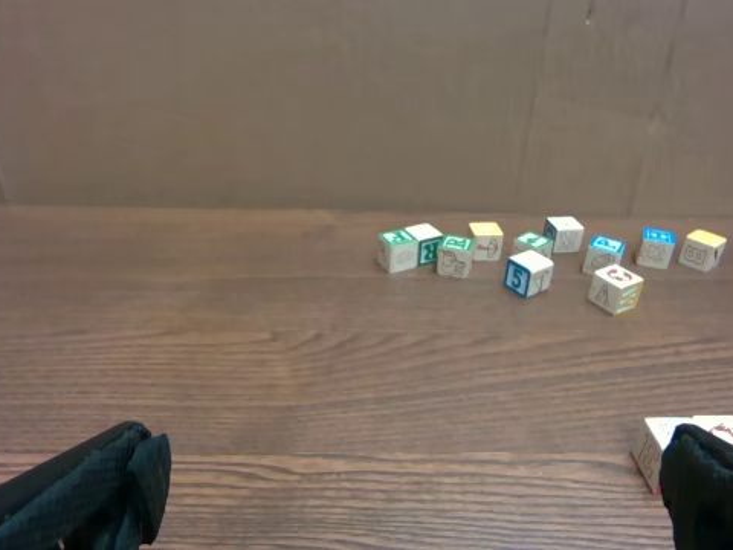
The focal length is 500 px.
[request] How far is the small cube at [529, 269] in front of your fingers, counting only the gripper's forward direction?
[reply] 33.3 cm
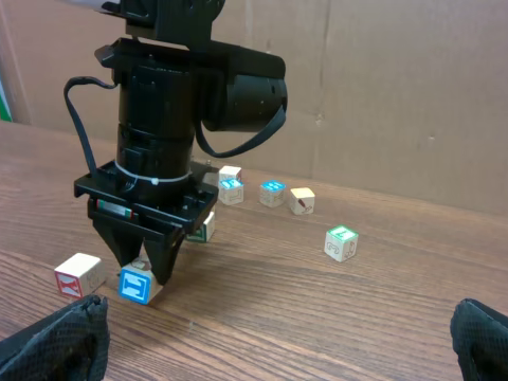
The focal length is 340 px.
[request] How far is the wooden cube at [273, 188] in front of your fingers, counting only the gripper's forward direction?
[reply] 41.4 cm
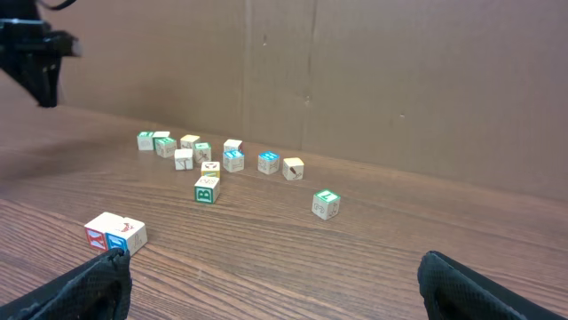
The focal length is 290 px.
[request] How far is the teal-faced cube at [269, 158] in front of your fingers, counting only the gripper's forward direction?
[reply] 41.3 cm
